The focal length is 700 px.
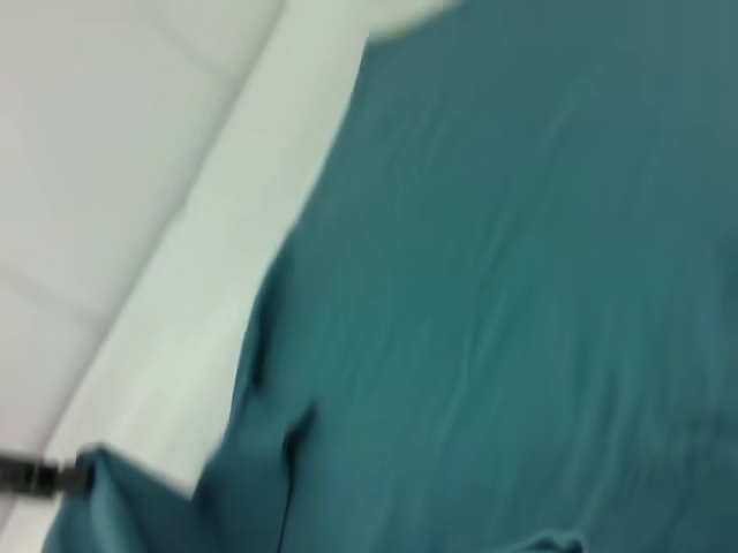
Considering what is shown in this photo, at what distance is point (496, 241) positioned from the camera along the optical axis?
1.489 feet

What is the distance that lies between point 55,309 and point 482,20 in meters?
0.63

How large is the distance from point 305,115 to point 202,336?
0.28 m

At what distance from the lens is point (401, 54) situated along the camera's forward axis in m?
0.69

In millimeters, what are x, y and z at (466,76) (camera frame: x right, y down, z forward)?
(75, -168, 583)

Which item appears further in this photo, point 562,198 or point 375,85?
point 375,85

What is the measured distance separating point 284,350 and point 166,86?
56.3 centimetres

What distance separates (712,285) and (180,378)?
19.90 inches

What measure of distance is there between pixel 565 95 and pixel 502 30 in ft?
0.43

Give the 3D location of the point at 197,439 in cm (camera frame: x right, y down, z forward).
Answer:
(-15.3, 13.8, 60.0)

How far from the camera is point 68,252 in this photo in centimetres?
89.8

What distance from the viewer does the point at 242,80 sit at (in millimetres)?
1038

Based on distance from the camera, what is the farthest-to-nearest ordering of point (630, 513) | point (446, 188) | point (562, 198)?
1. point (446, 188)
2. point (562, 198)
3. point (630, 513)

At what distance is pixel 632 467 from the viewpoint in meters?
0.31

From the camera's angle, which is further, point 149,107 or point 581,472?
point 149,107

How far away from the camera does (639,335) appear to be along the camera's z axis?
344mm

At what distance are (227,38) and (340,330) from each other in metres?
0.66

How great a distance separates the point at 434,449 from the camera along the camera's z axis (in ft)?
1.31

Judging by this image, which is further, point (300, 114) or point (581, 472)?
point (300, 114)

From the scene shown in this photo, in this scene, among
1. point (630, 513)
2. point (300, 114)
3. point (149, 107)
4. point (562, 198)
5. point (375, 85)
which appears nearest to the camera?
point (630, 513)

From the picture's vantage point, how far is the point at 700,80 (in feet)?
1.32

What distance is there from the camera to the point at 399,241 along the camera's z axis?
532 millimetres

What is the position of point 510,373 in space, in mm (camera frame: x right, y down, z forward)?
(74, 53, 389)
